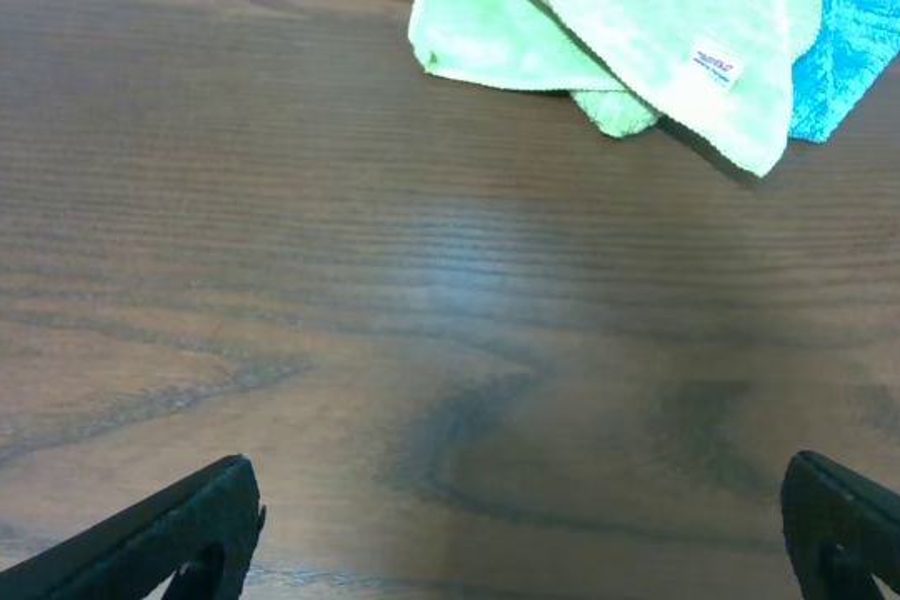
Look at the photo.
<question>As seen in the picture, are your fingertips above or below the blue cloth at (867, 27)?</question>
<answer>Below</answer>
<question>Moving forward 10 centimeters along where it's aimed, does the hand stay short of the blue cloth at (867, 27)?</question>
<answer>yes</answer>
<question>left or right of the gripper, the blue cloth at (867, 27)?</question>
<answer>Right!</answer>
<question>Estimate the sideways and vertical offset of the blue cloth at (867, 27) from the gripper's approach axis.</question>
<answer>Right 17.4 centimeters; up 8.3 centimeters</answer>
